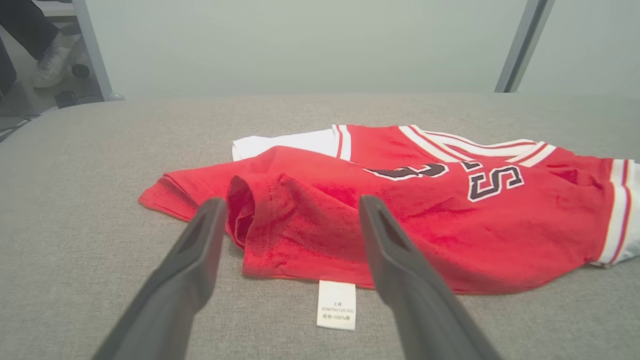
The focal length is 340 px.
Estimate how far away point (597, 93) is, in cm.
88.9
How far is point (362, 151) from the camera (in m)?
0.348
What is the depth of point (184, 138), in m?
0.397
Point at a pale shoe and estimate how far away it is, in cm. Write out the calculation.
Pixel: (50, 61)
Endpoints: (44, 88), (62, 34)
Span in pixels = sqrt((62 - 44)^2 + (88 - 34)^2) = 57 px
Real span ≈ 27.0 cm
Depth = focal length * real span / span in pixels = 340 * 27.0 / 57 = 161.1 cm
